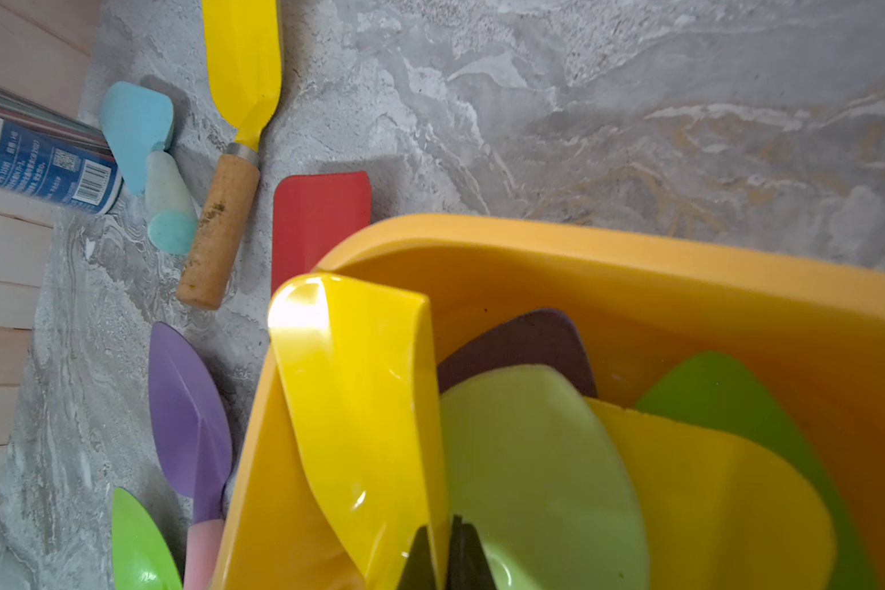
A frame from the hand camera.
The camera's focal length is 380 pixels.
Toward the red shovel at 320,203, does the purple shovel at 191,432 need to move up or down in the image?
up
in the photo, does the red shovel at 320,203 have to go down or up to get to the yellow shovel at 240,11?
up
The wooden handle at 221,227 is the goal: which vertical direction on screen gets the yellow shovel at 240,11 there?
down
